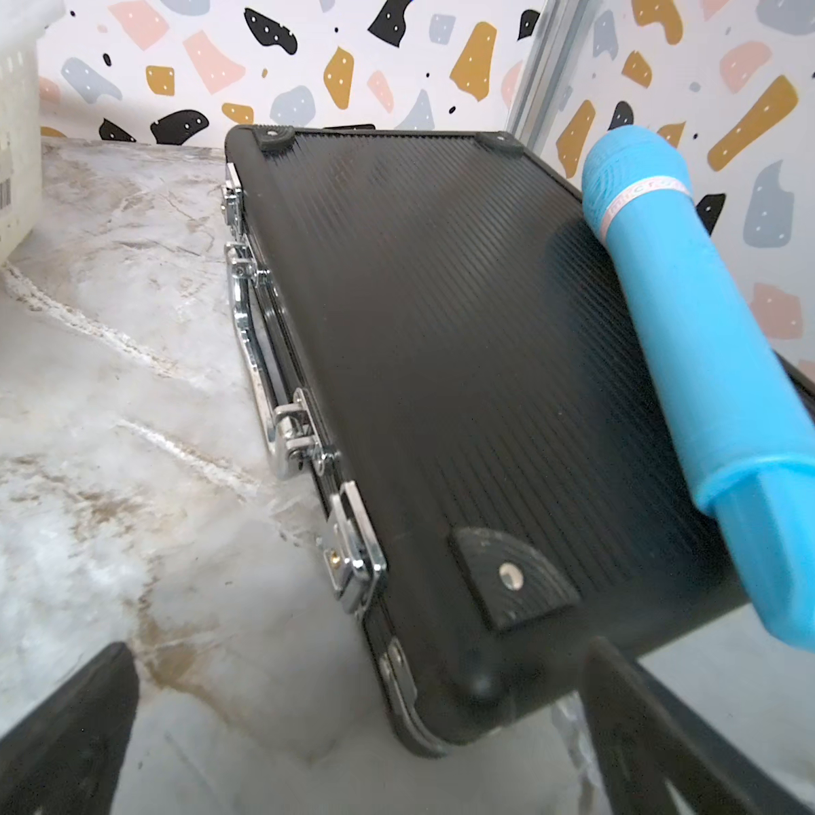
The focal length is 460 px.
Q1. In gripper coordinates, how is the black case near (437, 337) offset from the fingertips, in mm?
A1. right: 26 millimetres / up: 33 millimetres / forward: 99 millimetres

